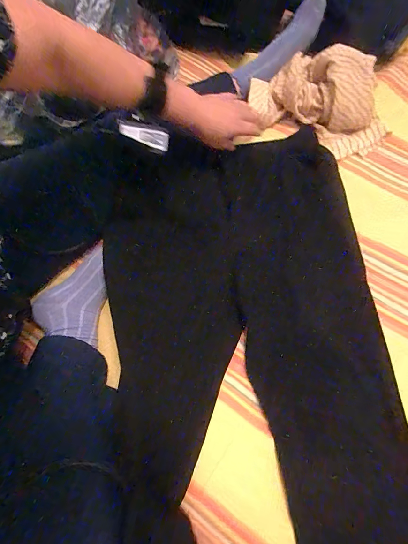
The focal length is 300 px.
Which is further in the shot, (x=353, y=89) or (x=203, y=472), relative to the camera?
(x=353, y=89)

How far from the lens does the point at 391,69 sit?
0.61 m

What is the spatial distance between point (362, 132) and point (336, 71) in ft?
0.37

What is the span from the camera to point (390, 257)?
47.4 cm

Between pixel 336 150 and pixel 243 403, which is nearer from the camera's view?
pixel 243 403

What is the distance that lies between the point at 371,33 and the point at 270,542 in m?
0.97

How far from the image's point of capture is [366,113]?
0.53 meters

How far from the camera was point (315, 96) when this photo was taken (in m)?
0.55

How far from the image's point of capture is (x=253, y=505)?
1.208 feet

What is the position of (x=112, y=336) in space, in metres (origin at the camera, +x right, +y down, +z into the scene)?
(-0.152, 0.109, 0.498)

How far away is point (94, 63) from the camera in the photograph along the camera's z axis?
0.35 metres

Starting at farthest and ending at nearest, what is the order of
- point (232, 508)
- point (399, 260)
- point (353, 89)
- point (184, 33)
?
point (184, 33)
point (353, 89)
point (399, 260)
point (232, 508)

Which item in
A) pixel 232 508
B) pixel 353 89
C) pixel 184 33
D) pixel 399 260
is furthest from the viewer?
pixel 184 33

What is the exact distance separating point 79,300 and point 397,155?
618mm

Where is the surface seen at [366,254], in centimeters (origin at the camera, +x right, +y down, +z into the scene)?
(26.6, -2.6, 48.0)

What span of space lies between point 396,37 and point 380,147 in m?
0.41

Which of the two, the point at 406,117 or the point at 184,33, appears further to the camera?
the point at 184,33

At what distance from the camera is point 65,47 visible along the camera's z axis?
1.109 feet

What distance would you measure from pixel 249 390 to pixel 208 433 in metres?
0.08

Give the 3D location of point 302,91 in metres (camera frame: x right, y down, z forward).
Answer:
(0.183, -0.330, 0.552)

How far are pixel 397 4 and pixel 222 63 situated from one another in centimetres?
38.2

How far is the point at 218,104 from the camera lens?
478mm

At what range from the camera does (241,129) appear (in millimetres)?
503
